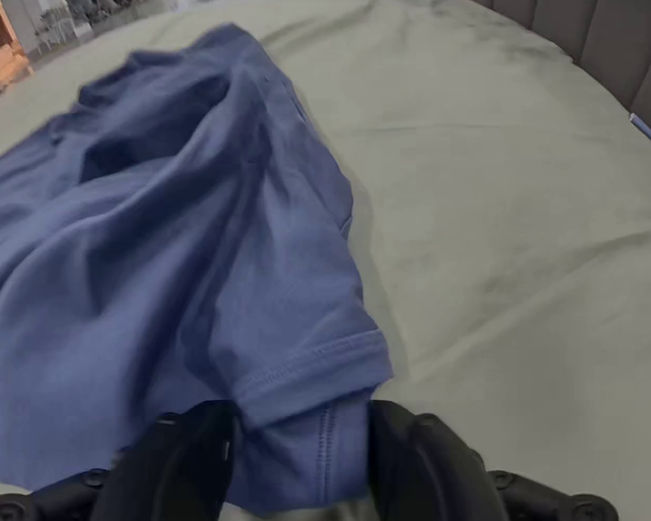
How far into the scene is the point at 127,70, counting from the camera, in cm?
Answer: Approximately 21.9 centimeters
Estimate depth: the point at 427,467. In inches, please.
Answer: Approximately 2.4 inches
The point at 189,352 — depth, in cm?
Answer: Approximately 11.1 centimeters
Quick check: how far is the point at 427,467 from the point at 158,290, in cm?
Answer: Approximately 11.7 centimeters
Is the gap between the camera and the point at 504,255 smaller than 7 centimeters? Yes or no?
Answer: No
